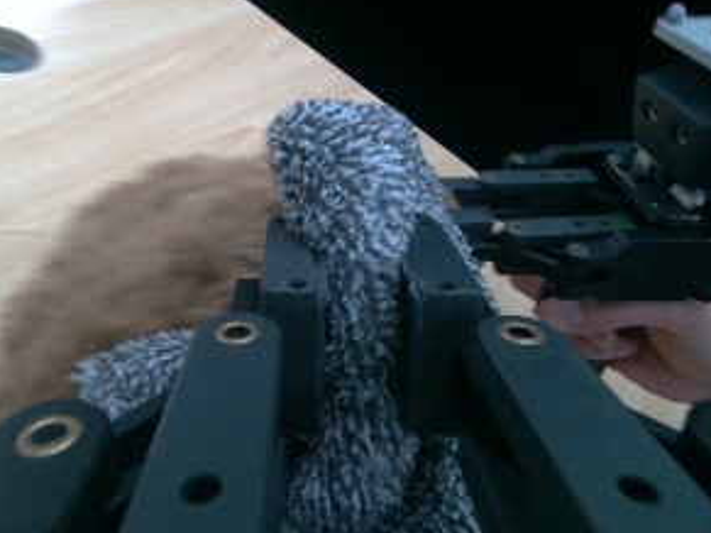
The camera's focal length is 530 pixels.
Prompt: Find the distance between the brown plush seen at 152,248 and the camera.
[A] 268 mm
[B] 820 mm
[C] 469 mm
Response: A

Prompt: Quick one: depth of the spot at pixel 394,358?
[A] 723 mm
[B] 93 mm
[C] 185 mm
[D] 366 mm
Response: B

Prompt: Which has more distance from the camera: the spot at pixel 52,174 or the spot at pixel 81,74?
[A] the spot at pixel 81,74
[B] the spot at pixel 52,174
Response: A

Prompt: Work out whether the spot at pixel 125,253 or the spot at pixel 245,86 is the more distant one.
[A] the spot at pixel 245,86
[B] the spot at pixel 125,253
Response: A

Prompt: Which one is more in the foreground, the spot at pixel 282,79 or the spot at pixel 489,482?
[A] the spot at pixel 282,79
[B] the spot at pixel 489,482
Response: B

